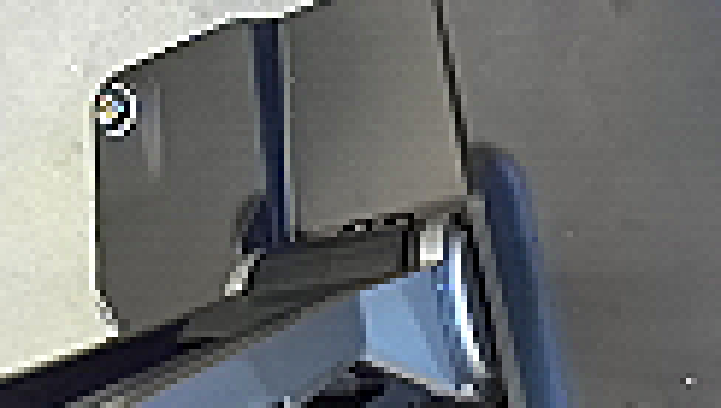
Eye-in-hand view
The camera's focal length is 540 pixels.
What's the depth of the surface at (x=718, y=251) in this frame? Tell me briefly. 34 cm, roughly.
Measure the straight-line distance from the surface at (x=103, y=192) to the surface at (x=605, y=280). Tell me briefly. My estimate is 50 cm.
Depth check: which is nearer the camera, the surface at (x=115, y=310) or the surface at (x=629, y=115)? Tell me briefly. the surface at (x=629, y=115)
